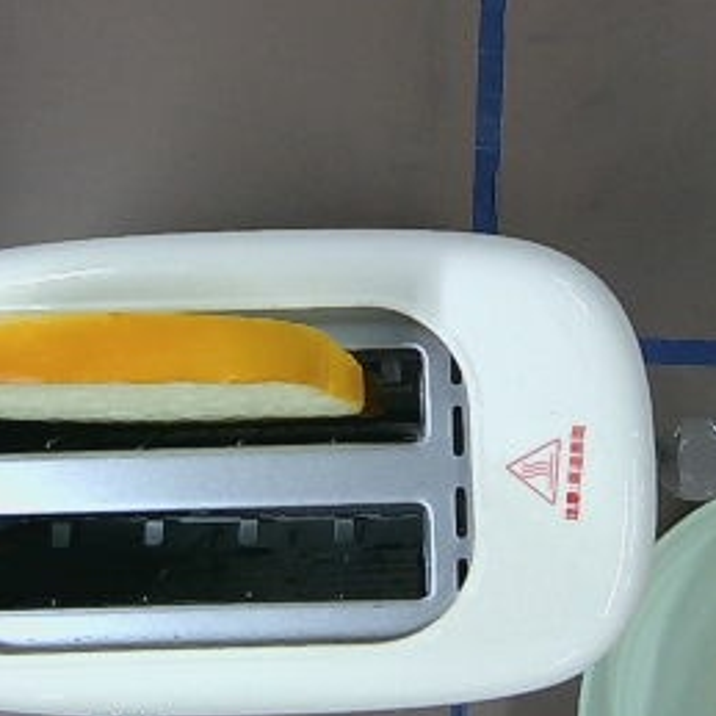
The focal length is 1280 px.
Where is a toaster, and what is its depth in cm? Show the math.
Location: (440, 545)
Endpoints: (237, 234), (253, 712)
Span in pixels = √((253 - 237)² + (712 - 234)²) = 478 px
True span ≈ 13.0 cm
Depth = focal length · true span / span in pixels = 1280 · 13.0 / 478 = 34.8 cm
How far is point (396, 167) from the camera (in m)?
0.505
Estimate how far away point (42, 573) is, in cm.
36.3
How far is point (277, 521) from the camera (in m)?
0.374
